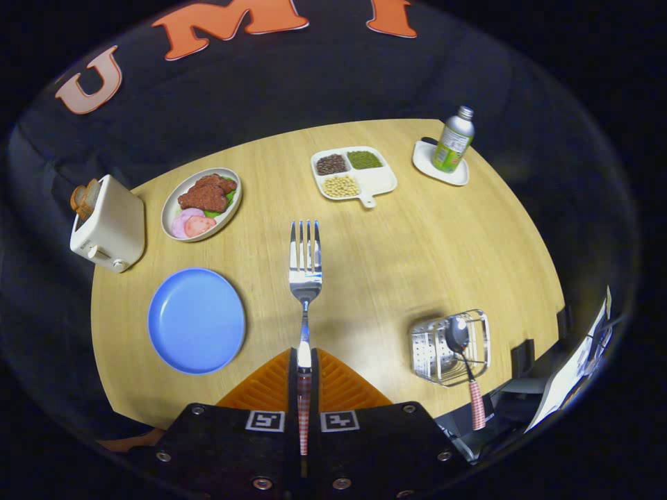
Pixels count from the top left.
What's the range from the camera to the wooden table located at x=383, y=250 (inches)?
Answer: 14.7in
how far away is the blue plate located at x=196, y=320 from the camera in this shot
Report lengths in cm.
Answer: 32.0cm
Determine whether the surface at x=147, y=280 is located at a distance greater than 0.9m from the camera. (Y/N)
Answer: N
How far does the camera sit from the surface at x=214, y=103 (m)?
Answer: 0.441m
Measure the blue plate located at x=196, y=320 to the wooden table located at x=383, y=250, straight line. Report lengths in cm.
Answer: 34.6cm
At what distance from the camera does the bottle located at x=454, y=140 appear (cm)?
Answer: 36.1cm
